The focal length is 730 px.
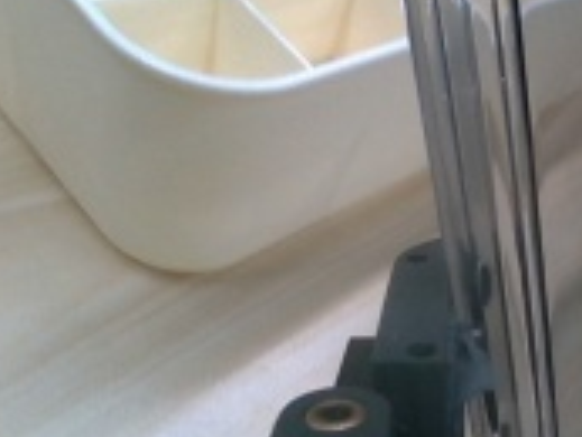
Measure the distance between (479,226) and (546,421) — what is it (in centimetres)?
2.6

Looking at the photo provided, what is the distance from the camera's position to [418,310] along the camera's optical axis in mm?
86

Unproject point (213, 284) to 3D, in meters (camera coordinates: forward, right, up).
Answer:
(0.216, -0.020, -0.019)

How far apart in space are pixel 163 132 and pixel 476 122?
99 mm

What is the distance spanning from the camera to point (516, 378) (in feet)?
0.268

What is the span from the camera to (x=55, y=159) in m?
0.215

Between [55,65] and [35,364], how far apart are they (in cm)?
7.1

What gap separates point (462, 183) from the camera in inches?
3.12

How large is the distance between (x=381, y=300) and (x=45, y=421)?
0.313 feet

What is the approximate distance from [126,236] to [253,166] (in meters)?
0.046

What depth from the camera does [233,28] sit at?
0.222m

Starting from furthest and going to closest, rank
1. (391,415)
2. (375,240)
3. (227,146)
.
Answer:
(375,240), (227,146), (391,415)

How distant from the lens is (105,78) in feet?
0.538

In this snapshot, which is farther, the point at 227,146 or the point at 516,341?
the point at 227,146

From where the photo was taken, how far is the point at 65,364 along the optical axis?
0.193 metres

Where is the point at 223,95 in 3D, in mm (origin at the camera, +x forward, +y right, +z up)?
(151, -12, 24)

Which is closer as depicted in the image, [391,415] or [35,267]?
[391,415]

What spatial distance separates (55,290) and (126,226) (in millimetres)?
25

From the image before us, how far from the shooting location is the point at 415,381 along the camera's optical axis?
0.247ft

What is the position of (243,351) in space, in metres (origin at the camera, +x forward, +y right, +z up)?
(0.205, -0.012, -0.036)

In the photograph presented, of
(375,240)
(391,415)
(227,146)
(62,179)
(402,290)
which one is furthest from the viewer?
(375,240)

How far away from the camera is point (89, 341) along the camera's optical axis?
0.651 feet

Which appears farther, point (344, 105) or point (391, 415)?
point (344, 105)
